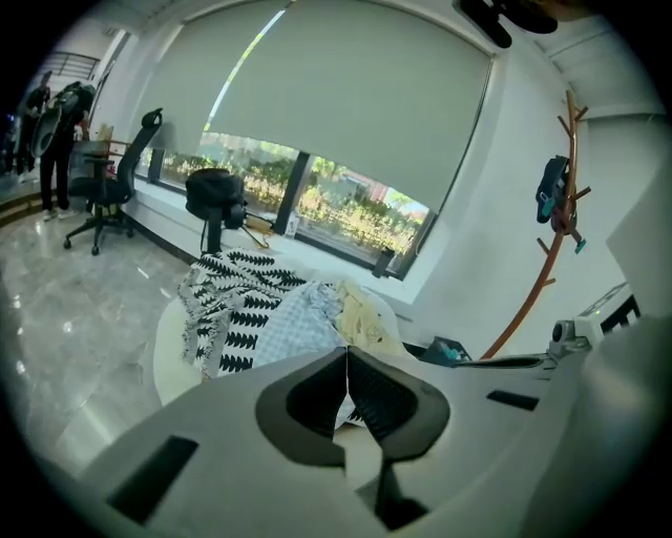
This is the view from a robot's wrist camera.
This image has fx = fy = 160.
- Find a checked shirt. Give the pixel, then the depth in cm.
= (298, 322), 38.9 centimetres
